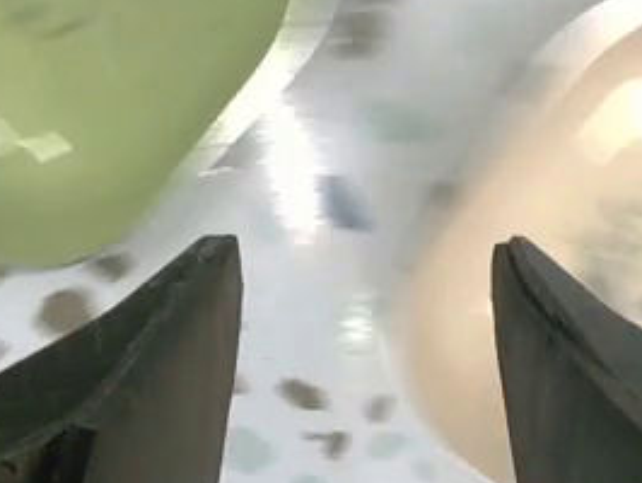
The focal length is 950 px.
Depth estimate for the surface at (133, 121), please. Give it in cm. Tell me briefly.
Roughly 26.4 cm.
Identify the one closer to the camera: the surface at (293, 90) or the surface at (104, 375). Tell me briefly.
Closer: the surface at (104, 375)
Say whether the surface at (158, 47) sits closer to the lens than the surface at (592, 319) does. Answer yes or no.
No.
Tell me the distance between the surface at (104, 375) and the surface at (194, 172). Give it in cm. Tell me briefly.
Roughly 18.1 cm in a straight line.
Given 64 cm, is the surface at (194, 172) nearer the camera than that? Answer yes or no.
Yes.
